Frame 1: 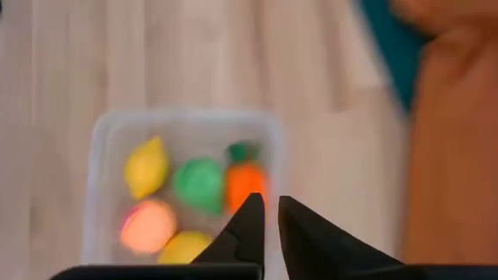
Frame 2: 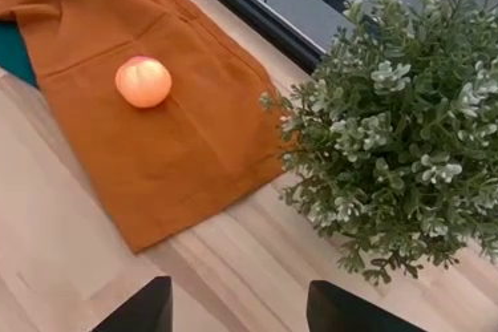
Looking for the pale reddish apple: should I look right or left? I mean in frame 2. left
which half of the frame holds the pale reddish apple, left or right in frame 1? left
